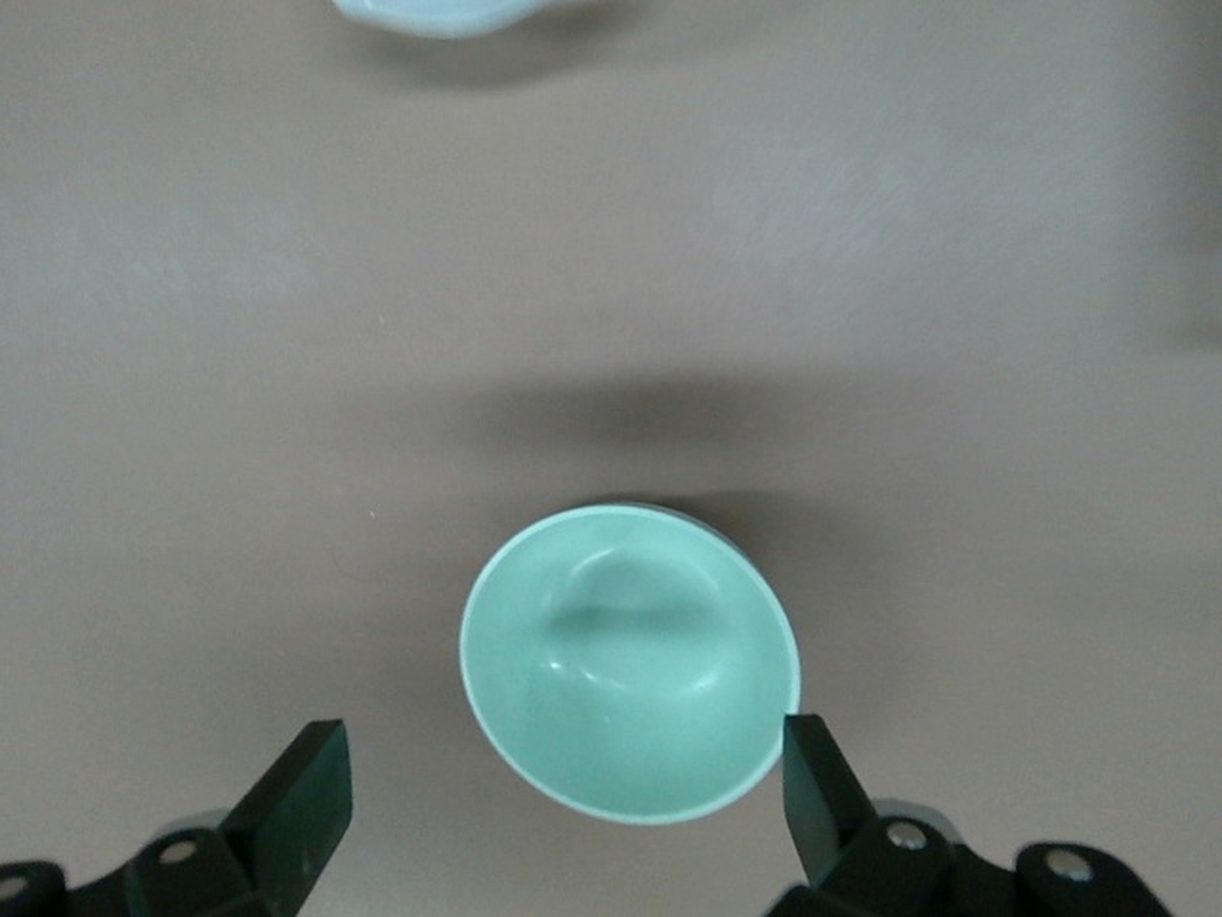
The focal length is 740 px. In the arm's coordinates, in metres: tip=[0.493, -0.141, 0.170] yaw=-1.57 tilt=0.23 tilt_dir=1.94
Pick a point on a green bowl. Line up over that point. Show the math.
Green bowl: at (631, 650)
Going straight down, the gripper lands at: (665, 528)
Offset right in the picture ≈ -0.018 m
Offset up in the picture ≈ -0.061 m
Picture right, in the arm's axes = (cos(yaw), sin(yaw)) = (cos(-1.57), sin(-1.57)) = (0.001, -1.000)
Picture up, in the arm's axes = (-sin(yaw), cos(yaw)) = (1.000, 0.001)
Move = offset right × picture right + offset up × picture up = -0.018 × (0.001, -1.000) + (-0.061) × (1.000, 0.001) = (-0.061, 0.018) m
Target = tip + move = (0.493, -0.141) + (-0.061, 0.018) = (0.432, -0.123) m
Distance to move = √((-0.061)² + 0.018²) = 0.064 m
Lined up before moving (within 0.02 m)? 0.064 ≥ 0.02, so no
